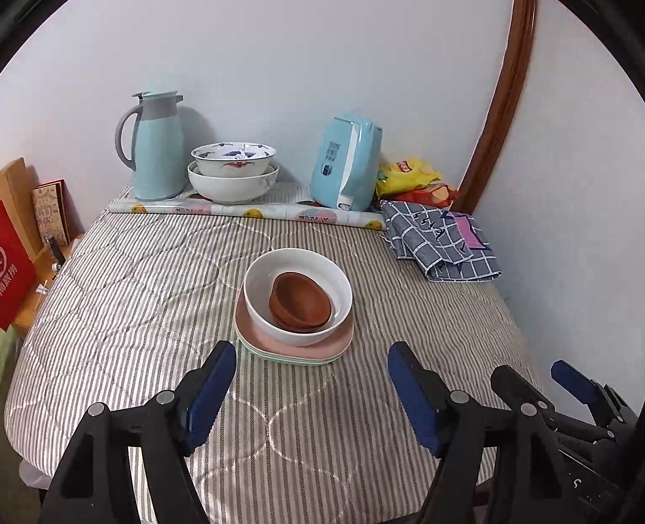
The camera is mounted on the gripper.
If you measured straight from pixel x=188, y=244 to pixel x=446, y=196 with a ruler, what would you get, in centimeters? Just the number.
54.2

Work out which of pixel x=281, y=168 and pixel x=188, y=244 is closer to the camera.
pixel x=188, y=244

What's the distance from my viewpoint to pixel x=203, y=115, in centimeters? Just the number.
49.7

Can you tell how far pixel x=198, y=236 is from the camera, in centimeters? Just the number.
42.2

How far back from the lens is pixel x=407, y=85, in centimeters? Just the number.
52.0

